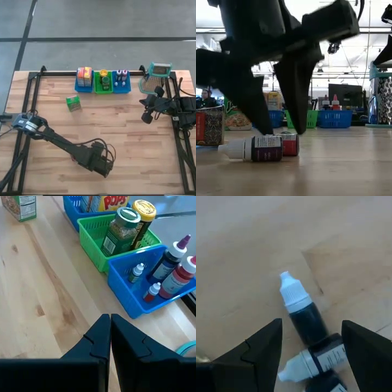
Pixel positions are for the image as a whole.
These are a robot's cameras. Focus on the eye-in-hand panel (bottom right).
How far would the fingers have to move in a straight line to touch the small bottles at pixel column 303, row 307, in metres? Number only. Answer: 0.013
